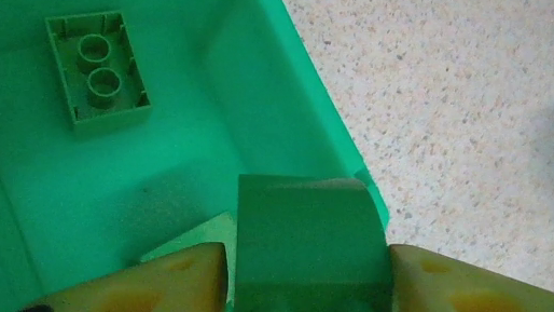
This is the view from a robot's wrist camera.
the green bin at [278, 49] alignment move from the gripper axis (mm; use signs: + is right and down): (-11, -22)
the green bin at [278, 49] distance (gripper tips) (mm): 88
